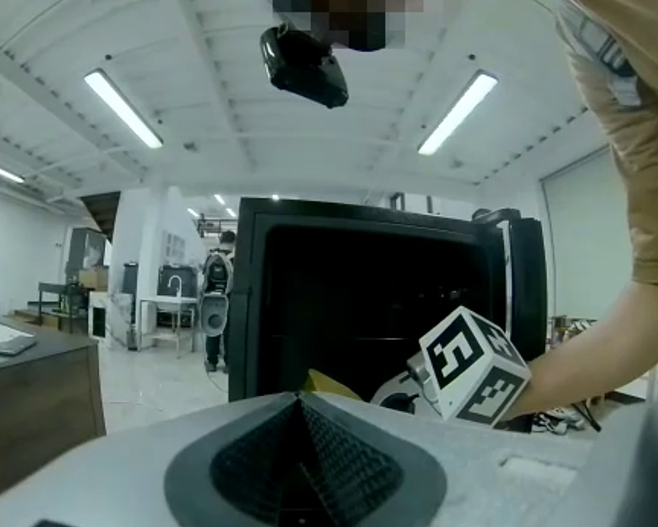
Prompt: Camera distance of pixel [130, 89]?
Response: 1.62 m

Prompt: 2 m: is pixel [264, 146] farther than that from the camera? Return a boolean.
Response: true

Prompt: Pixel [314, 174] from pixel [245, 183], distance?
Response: 1.21 m

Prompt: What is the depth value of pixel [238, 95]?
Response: 2.12 m

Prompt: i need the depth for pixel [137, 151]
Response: 2.71 m

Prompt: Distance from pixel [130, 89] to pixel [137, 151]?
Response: 1.39 m

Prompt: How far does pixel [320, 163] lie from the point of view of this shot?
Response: 3.68 m

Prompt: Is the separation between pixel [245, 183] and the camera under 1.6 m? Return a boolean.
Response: false

